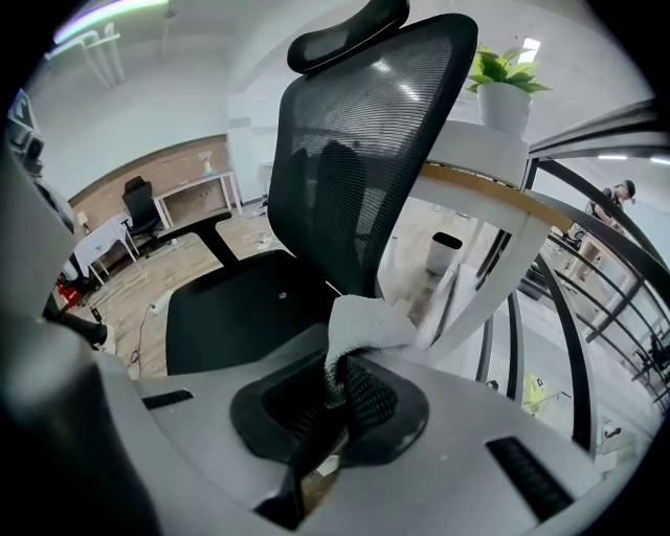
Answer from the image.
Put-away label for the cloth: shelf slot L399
Prompt: Determine the distance from the backrest @ (366, 136) to the spot at (402, 327). Measure in inches. Leave out the unit.
Response: 9.8

Prompt: If I drew a straight line from the cloth @ (361, 326) to the spot at (442, 272), how long would it be? Measure in inches. Leave out the unit.
Response: 51.0

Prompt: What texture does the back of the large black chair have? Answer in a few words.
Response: A see-through mesh

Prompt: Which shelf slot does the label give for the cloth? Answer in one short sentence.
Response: The label gives shelf slot L399 for the cloth.

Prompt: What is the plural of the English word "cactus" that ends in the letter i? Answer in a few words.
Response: Cacti

Prompt: how far the spot at (407, 159) from the spot at (209, 308)
Measure in inches. Leave out the unit.
Response: 20.7

Prompt: Looking at this photo, what's the depth of the backrest @ (366, 136)? Measure in inches. Leave out the unit.
Response: 7.3

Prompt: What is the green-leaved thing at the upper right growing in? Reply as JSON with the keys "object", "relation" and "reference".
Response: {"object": "plant", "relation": "in", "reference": "white pot"}

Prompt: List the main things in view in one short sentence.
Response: In view are black office chairs, a pale cloth, a potted plant, tables, a bin, black railings and a person in the background.

